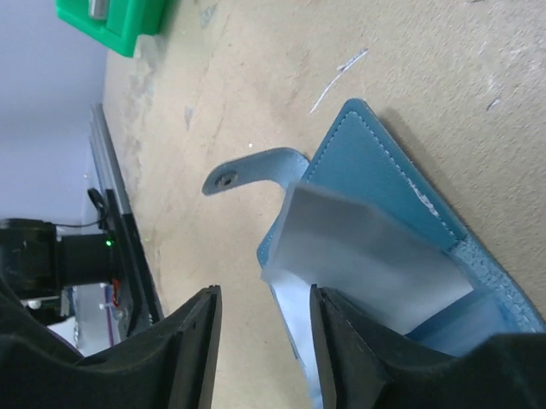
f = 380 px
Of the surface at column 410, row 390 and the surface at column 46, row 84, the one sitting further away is the surface at column 46, row 84.
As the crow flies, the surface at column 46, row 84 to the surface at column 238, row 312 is fifty-four centimetres.
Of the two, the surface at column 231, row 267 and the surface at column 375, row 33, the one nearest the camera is the surface at column 375, row 33.
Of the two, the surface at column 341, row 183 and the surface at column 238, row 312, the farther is the surface at column 238, row 312.
